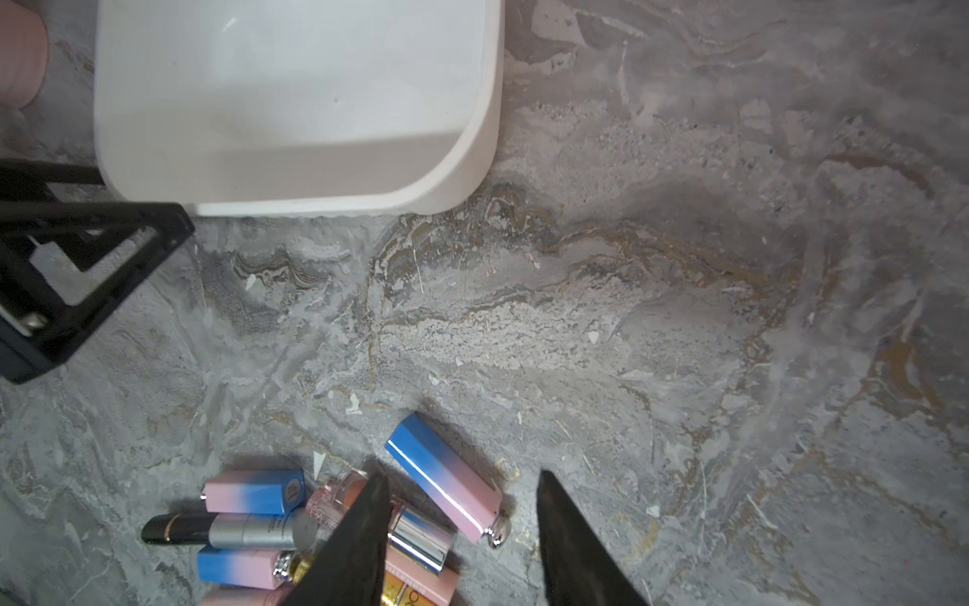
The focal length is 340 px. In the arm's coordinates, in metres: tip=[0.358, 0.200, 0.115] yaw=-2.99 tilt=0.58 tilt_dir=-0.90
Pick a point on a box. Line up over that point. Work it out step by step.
Box: pixel (293, 104)
Going straight down, the gripper lands at: (523, 401)
Gap right in the picture ≈ -0.157 m
Gap up in the picture ≈ 0.181 m
Picture right, in the arm's axes = (cos(yaw), sin(yaw)) = (cos(-2.99), sin(-2.99)) = (-0.989, -0.151)
Picture up, in the arm's axes = (-sin(yaw), cos(yaw)) = (0.151, -0.989)
Move = gap right × picture right + gap up × picture up = -0.157 × (-0.989, -0.151) + 0.181 × (0.151, -0.989) = (0.183, -0.155) m
Goal = tip + move = (0.358, 0.200) + (0.183, -0.155) = (0.541, 0.045) m
Length of the move = √(0.183² + (-0.155)²) = 0.240 m
Already lined up (within 0.02 m)? 0.240 ≥ 0.02, so no
